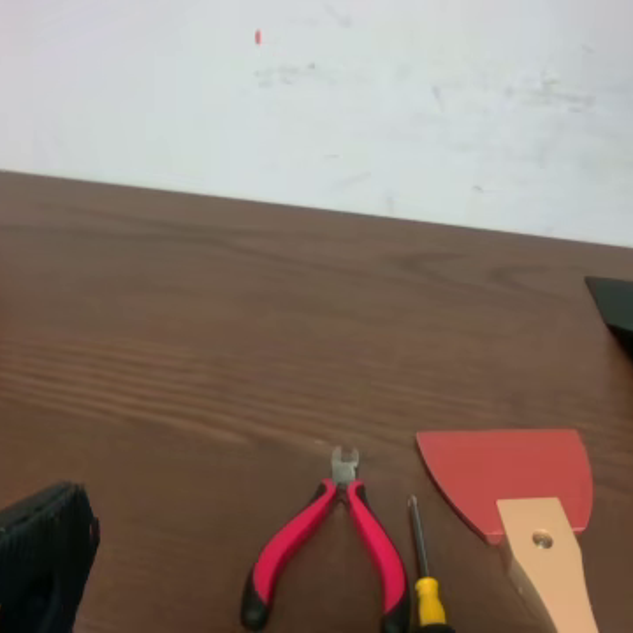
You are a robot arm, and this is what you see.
distance gripper fingertips→the orange scraper at (514, 480)?
A) 429mm
B) 804mm
C) 229mm
D) 122mm
C
